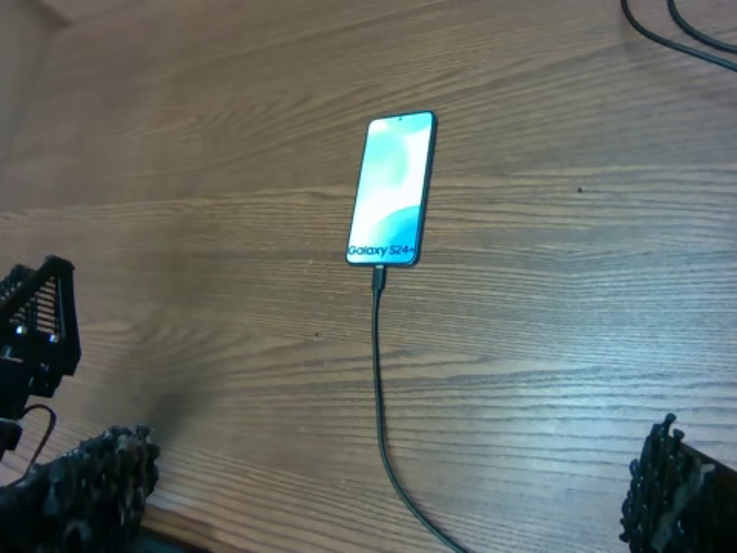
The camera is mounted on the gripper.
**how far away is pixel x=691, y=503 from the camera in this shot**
7.7cm

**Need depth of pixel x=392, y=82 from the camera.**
53.1cm

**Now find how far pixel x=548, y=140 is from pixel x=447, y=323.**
18.3cm

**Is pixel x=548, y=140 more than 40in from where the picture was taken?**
no

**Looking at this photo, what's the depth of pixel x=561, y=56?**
44.3cm

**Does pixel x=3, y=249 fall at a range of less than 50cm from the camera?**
no

